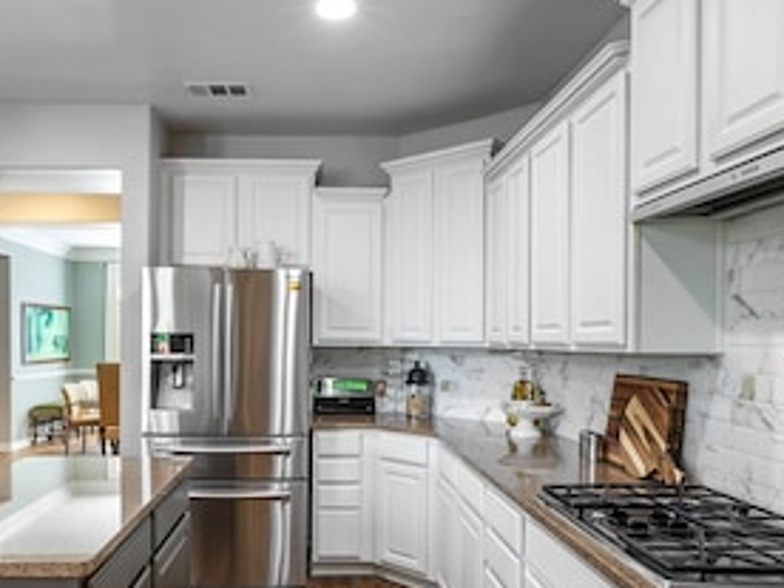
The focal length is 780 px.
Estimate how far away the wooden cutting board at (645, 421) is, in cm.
269.7
